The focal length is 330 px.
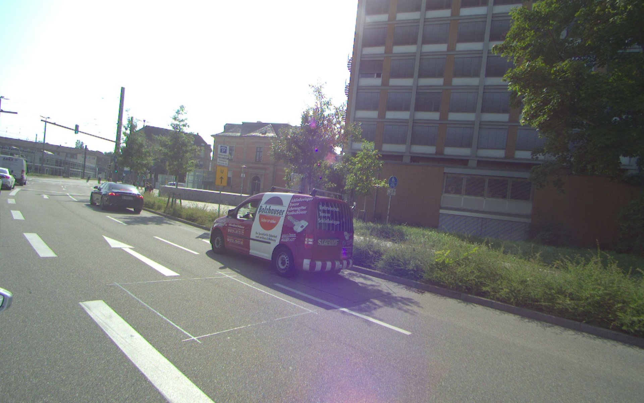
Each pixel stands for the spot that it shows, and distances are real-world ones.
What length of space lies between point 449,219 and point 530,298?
18481 mm

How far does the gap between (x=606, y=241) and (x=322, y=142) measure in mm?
20886

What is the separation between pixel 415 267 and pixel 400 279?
48 cm

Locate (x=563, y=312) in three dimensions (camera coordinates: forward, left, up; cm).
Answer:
(632, -458, -186)

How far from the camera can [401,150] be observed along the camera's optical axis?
37.4m

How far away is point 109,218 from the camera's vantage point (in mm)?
13927

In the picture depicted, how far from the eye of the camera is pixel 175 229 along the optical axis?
13.2 m

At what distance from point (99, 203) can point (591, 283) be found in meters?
21.4

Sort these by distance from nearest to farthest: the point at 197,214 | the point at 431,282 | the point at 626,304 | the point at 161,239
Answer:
the point at 626,304 < the point at 431,282 < the point at 161,239 < the point at 197,214

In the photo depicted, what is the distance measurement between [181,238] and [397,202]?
1787 centimetres

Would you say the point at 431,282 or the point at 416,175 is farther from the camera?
the point at 416,175

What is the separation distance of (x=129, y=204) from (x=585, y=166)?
20.7 meters

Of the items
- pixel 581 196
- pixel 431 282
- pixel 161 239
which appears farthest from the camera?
pixel 581 196

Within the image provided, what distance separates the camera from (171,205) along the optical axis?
20472 mm

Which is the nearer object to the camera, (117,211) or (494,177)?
(117,211)

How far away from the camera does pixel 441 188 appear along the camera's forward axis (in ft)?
79.6

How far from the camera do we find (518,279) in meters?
6.65

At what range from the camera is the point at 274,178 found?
55.4 meters

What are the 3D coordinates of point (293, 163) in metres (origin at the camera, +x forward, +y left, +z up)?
(11.47, 1.04, 1.57)

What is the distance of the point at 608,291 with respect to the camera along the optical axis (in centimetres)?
594

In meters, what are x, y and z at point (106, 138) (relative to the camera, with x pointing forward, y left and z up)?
(33.89, 22.19, 7.06)

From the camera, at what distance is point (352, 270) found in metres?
7.26
